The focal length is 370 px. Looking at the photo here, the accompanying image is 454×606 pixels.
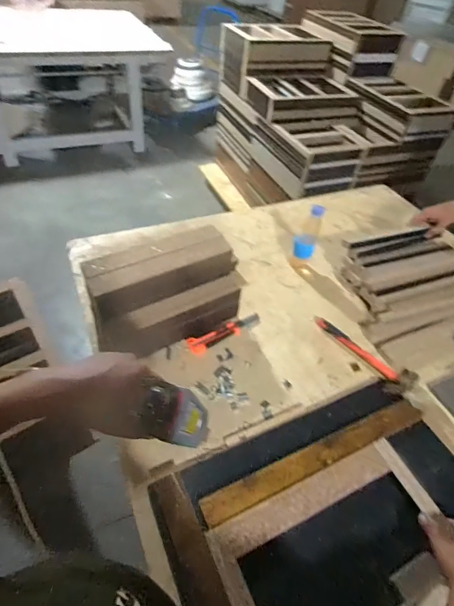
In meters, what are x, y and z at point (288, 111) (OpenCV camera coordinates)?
(0.345, -1.065, 2.035)

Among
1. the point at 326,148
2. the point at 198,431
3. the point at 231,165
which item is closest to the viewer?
the point at 198,431

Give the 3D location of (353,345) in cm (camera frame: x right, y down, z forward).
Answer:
(30.7, 10.2, 89.3)

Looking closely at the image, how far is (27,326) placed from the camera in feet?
3.758

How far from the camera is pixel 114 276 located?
72.8 cm

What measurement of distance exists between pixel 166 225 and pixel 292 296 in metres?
0.479

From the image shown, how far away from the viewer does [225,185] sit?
2.629 m

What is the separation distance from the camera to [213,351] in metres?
0.841

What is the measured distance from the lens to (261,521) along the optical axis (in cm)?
59.3

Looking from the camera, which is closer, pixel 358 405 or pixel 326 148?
pixel 358 405

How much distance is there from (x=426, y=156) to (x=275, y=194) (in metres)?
0.838

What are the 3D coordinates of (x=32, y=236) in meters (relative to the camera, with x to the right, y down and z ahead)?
(-1.254, -0.430, 2.362)

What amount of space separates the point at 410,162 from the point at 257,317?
1.559 meters

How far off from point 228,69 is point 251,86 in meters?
0.285

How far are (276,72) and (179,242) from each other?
74.55 inches

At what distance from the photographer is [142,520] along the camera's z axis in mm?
607

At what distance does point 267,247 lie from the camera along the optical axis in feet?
3.722

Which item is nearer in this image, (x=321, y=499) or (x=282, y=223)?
(x=321, y=499)

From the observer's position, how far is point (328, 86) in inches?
90.28

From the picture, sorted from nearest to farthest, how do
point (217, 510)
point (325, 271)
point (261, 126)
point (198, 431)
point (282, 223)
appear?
point (198, 431) → point (217, 510) → point (325, 271) → point (282, 223) → point (261, 126)

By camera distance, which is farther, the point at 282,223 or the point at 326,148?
the point at 326,148

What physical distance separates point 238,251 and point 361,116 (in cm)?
158.7

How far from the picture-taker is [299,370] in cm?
84.2
